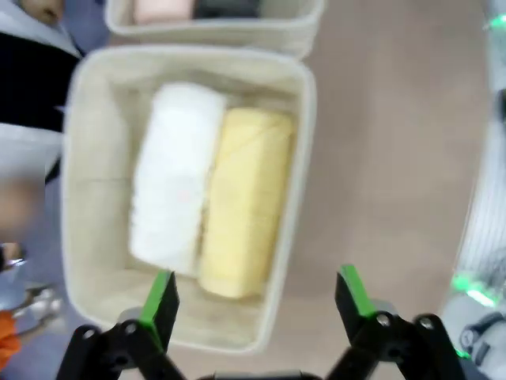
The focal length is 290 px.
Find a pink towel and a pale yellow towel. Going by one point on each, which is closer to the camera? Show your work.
Pink towel: at (163, 10), depth ≈ 25.3 cm
Pale yellow towel: at (247, 202), depth ≈ 29.9 cm
Comparison: 25.3 < 29.9
Closer: pink towel
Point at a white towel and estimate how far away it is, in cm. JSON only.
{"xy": [175, 178], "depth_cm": 30.0}
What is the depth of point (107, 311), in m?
0.27
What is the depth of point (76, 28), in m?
1.14
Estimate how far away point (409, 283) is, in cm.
38.8
